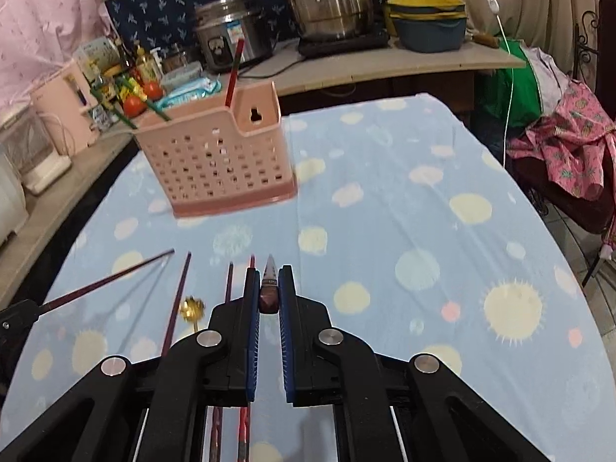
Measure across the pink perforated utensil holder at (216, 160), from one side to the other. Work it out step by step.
Physical span ≈ 15.9 cm
Edge pixels: (202, 98), (228, 212)
Apparent span = √((228 - 202)² + (212 - 98)²) = 117 px
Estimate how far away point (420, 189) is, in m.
0.353
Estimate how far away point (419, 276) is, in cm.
26.4
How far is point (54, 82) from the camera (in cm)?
65.8
